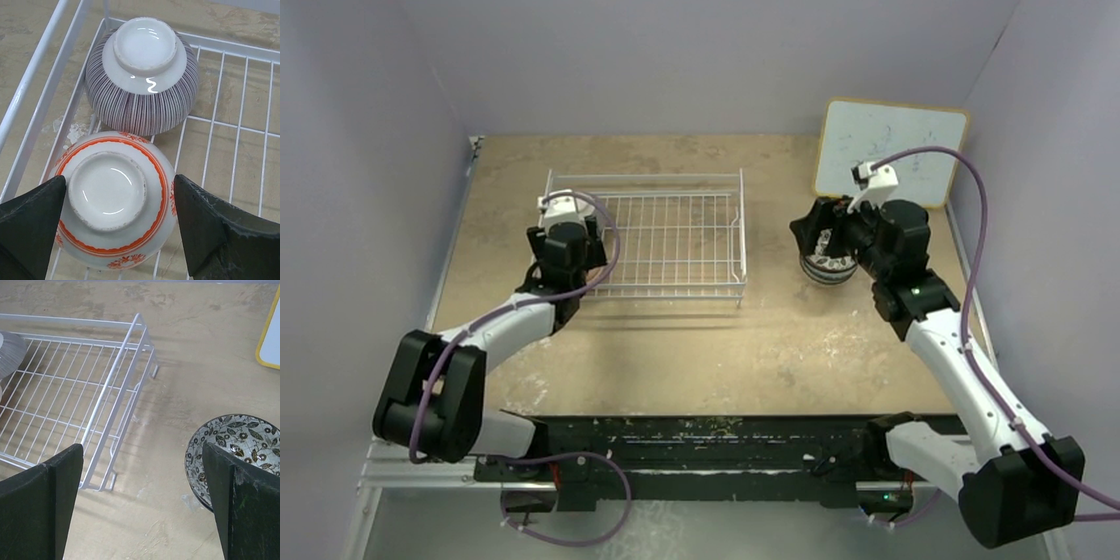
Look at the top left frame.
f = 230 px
Relative to my gripper, is the dark-striped bowl @ (143, 81) on the left or the right?
Right.
From the fingertips, how far forward (along the gripper axis) is the dark-striped bowl @ (143, 81)?
Roughly 7.0 centimetres.
Fingertips to the orange-and-white bowl @ (111, 204), what's the distance?
Roughly 1.7 centimetres.
